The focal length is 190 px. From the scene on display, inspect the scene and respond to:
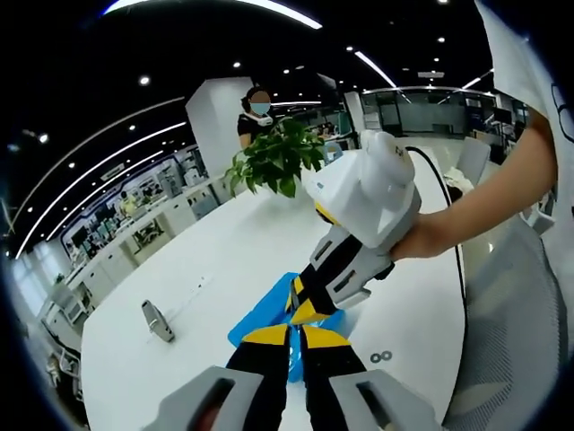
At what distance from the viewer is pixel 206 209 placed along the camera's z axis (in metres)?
3.23

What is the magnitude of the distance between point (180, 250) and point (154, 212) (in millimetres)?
2011

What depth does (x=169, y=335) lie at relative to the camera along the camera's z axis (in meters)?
0.30

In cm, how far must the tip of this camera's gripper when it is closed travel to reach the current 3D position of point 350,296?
5.7

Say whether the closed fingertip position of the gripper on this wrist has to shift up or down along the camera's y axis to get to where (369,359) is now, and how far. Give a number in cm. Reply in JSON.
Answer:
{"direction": "down", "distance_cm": 12.2}

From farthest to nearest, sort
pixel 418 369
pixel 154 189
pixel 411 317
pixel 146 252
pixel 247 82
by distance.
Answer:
1. pixel 154 189
2. pixel 146 252
3. pixel 247 82
4. pixel 411 317
5. pixel 418 369

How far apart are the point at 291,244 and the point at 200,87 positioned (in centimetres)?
332.8

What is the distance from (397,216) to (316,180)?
6.5 cm

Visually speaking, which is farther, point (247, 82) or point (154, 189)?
point (154, 189)

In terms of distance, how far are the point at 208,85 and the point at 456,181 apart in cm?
331.0

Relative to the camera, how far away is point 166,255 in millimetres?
699

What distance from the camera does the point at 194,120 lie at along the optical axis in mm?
2635

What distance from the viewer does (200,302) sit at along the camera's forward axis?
0.40 m

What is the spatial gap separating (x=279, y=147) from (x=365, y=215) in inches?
21.18

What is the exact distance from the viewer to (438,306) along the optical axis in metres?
0.23

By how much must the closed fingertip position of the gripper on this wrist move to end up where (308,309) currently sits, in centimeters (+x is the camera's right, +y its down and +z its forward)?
(0.7, 2.0, 6.6)

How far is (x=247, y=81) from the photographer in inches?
100.54

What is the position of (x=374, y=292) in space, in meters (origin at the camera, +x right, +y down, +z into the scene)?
(0.140, 0.109, 0.311)

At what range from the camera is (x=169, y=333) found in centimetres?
29.8

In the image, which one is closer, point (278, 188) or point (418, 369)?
point (418, 369)

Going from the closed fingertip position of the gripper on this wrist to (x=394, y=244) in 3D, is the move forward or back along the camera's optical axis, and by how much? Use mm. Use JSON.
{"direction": "forward", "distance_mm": 30}

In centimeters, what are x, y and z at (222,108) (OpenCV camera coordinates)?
(-119.4, -198.3, 237.8)

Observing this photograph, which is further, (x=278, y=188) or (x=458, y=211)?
(x=278, y=188)

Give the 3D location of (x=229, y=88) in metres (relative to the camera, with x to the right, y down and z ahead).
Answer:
(-1.141, -2.399, 2.329)

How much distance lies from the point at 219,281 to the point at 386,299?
0.40 metres

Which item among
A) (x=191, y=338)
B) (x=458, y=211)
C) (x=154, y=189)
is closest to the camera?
(x=458, y=211)

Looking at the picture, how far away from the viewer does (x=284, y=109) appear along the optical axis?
4.61 metres
